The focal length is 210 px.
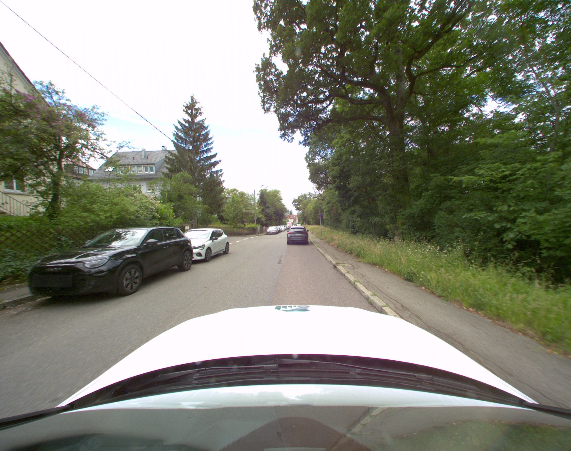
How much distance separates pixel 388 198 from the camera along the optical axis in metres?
12.4

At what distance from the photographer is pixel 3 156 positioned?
683 cm

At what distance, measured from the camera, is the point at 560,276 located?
5678mm

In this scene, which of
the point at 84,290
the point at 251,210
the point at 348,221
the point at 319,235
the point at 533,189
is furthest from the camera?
the point at 251,210

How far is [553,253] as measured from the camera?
16.9ft

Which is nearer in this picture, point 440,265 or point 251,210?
point 440,265

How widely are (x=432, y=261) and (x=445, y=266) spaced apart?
0.31 metres

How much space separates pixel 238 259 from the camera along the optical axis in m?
9.65

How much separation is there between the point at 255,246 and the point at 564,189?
47.4 ft

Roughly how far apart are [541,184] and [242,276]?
30.7ft

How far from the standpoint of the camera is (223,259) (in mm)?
9861

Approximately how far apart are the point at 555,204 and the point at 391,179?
7.07 meters

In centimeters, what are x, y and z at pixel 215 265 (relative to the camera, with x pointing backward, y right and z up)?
(-831, -286, -159)

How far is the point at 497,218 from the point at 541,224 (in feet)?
5.45

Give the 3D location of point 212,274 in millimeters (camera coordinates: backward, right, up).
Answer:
(-6849, -2487, -1583)

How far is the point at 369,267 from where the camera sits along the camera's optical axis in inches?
285

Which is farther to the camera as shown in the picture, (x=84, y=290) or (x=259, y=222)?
(x=259, y=222)

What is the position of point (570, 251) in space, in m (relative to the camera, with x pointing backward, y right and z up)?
(-5.05, 6.65, -0.64)

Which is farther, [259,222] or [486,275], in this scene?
[259,222]

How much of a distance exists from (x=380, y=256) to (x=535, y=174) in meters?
4.59

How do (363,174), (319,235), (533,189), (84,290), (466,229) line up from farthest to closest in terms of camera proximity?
1. (319,235)
2. (363,174)
3. (466,229)
4. (533,189)
5. (84,290)

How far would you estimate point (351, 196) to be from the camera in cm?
1936

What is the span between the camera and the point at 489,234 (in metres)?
6.56
